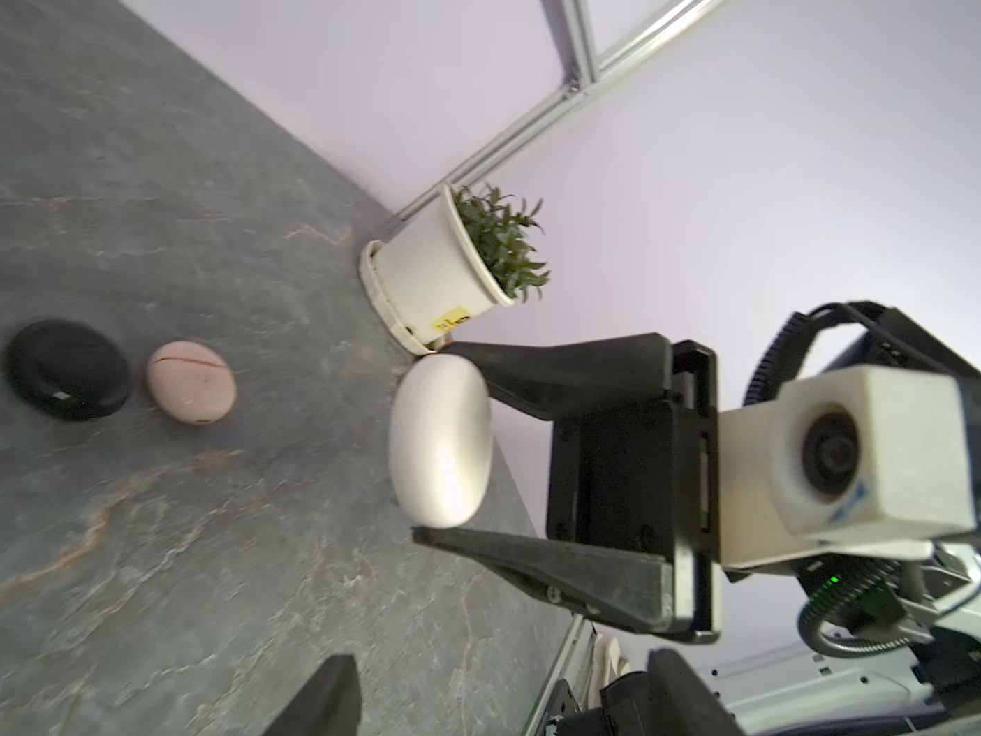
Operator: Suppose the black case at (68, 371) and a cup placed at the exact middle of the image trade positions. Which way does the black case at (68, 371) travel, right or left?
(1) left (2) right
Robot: (2)
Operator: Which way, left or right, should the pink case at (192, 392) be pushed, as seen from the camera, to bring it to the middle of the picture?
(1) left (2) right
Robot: (2)
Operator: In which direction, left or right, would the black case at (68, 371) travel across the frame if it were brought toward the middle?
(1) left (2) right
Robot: (2)
